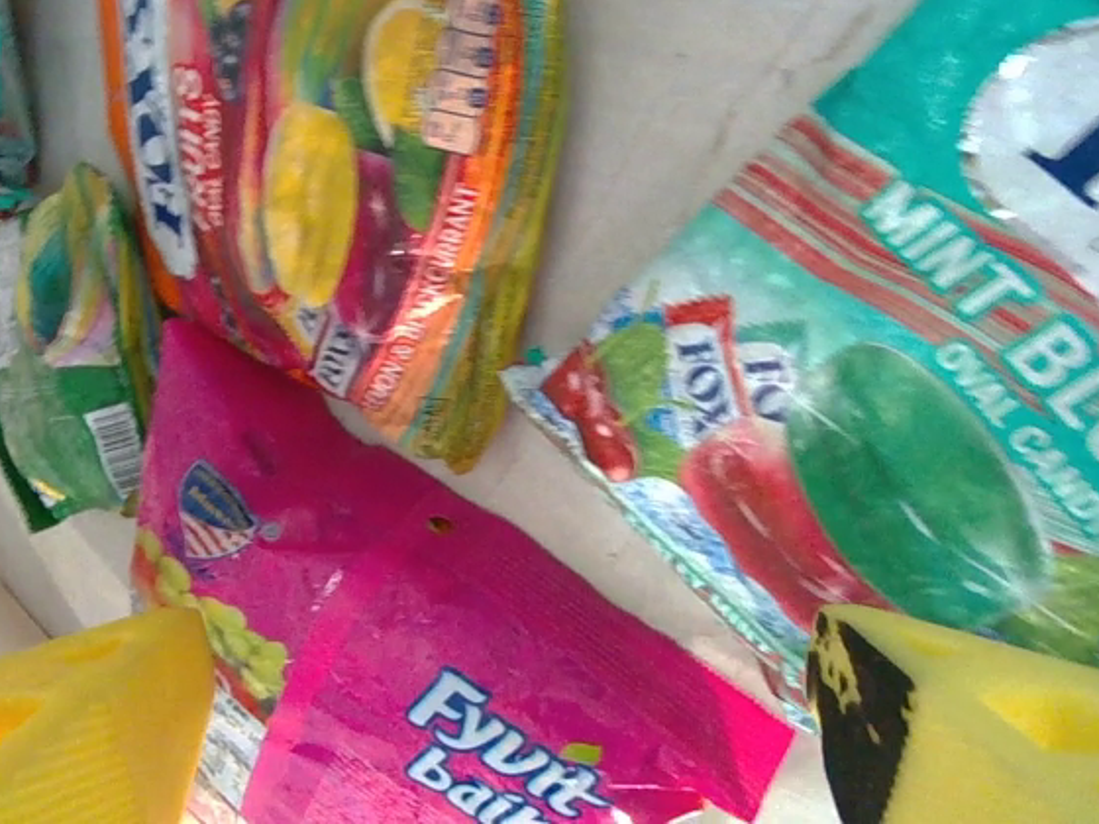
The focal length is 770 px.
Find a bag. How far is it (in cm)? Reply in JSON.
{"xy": [854, 393], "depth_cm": 13.4}
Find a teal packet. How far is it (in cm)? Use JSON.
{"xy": [48, 309], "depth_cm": 25.6}
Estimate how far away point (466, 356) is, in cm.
19.6
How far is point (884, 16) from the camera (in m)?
0.142
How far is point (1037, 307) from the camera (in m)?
0.122
